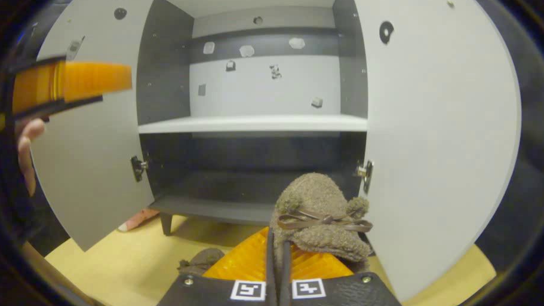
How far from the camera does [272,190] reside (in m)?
0.465

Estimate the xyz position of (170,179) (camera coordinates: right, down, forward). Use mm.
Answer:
(-287, 86, 481)

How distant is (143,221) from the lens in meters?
0.466

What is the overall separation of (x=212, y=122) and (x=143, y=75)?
255 millimetres

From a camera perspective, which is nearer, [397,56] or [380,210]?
[397,56]

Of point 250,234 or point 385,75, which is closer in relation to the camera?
point 385,75

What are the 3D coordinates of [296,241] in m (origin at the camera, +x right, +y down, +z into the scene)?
(0.015, 0.065, 0.111)

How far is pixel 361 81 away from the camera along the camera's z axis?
1.135 ft

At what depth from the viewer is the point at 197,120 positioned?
0.417 m

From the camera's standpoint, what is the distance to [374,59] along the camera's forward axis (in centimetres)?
24.3

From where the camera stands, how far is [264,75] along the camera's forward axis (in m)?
0.560

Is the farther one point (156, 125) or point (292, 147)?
point (292, 147)

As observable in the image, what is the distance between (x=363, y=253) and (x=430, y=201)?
0.350 ft

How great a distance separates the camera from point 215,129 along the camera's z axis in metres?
0.326

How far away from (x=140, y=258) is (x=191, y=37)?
2.605ft

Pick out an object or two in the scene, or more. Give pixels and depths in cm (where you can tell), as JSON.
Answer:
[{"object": "dark bottom shelf", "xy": [215, 205], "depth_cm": 39.1}, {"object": "brown fuzzy shoe", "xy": [319, 213]}, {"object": "open shoe cabinet", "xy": [251, 124], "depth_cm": 31.5}]

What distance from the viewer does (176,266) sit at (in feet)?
1.057

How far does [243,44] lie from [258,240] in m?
0.633
